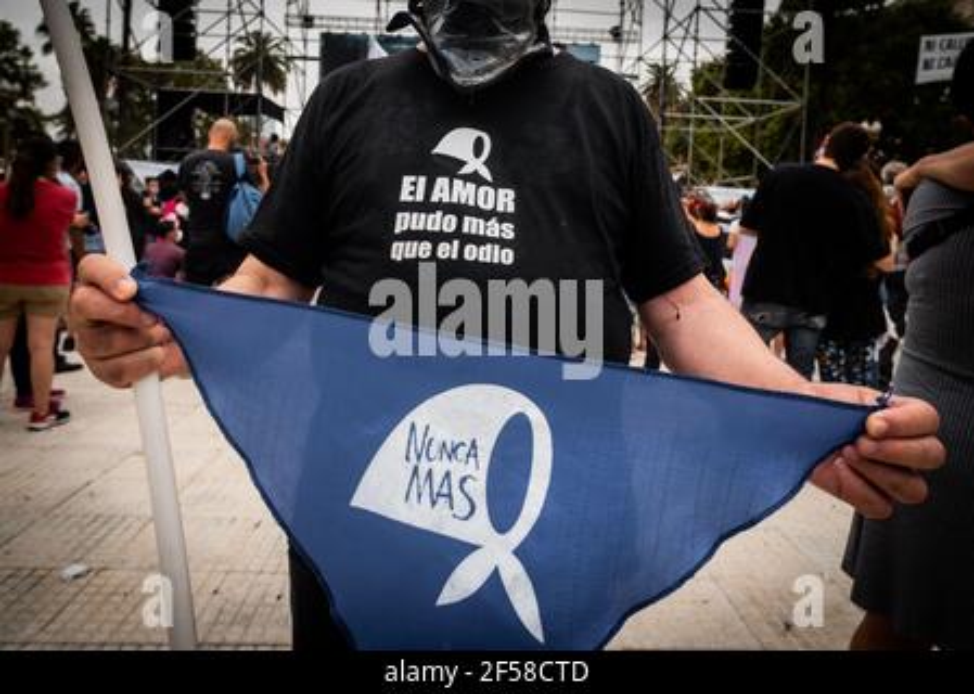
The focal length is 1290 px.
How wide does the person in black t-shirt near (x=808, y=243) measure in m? 0.5
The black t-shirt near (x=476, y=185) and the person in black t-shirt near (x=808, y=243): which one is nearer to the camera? black t-shirt
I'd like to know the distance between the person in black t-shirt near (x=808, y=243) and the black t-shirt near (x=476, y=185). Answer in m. 2.7
